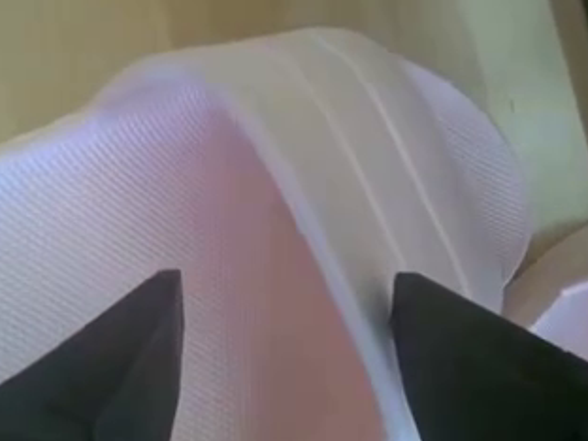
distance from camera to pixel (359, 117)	0.145 m
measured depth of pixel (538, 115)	0.285 m
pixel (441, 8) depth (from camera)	0.254 m
